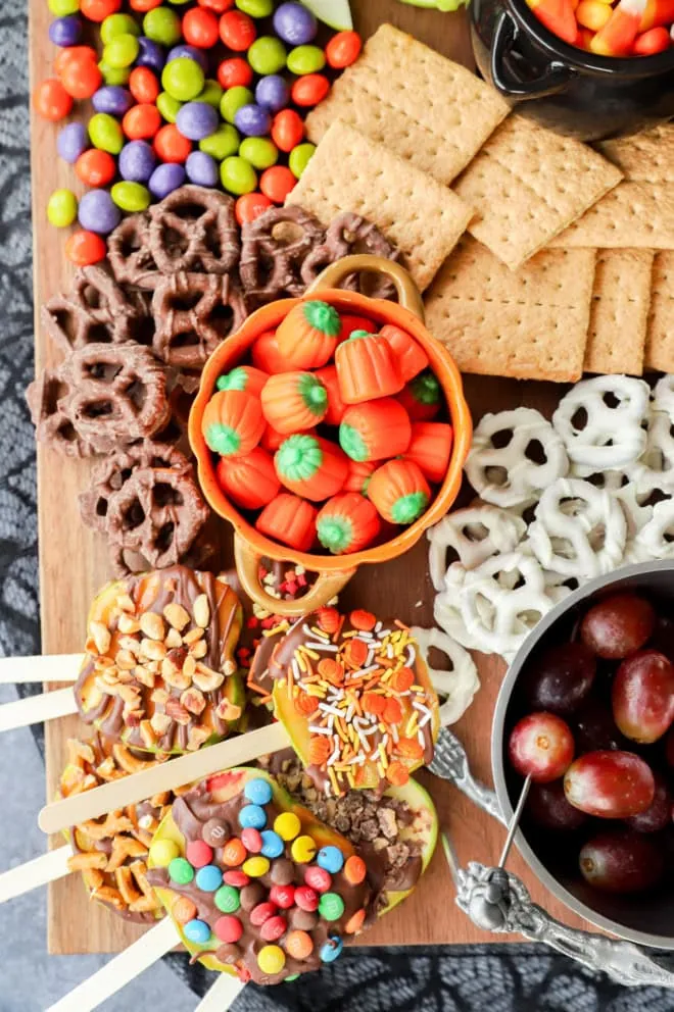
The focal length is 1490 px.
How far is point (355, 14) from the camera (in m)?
0.599
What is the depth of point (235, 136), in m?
0.598
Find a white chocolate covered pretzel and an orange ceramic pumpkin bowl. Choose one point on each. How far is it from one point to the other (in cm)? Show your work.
White chocolate covered pretzel: pixel (515, 457), depth ≈ 57.4 cm
Orange ceramic pumpkin bowl: pixel (238, 353), depth ≈ 53.6 cm
Gap across the image ≈ 11.0 cm
Depth gap = 57.4 − 53.6 = 3.8 cm
Total distance = √(gap across the image² + depth gap²) = √(11.0² + 3.8²) = 11.6 cm
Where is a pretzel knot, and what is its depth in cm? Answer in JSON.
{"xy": [100, 399], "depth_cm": 56.0}
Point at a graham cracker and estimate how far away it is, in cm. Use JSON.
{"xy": [413, 104], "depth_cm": 58.8}
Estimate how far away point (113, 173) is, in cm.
60.0
